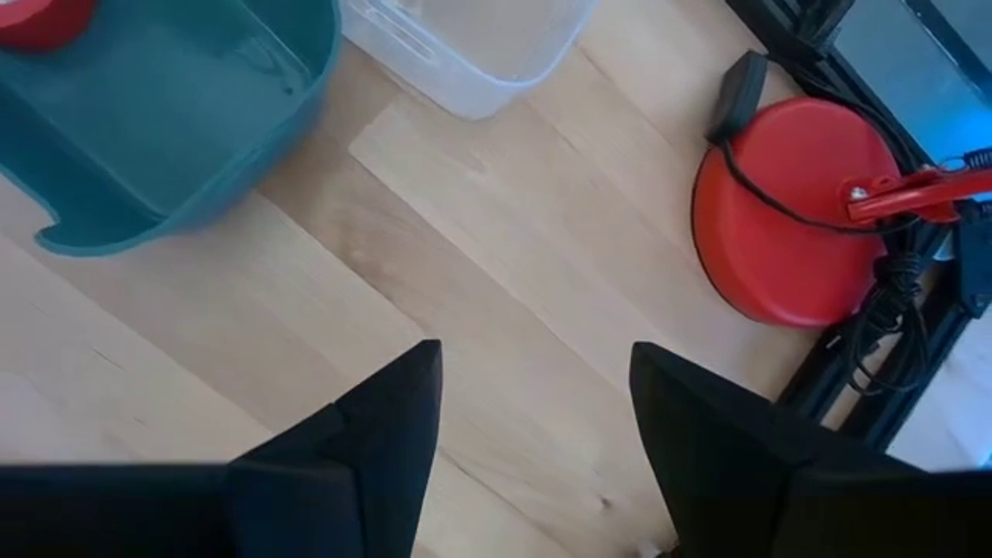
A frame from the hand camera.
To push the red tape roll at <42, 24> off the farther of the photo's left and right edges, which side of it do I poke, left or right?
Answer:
Left
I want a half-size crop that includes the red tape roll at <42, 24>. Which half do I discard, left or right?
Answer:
Right
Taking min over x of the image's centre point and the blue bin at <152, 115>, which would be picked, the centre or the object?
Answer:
The object
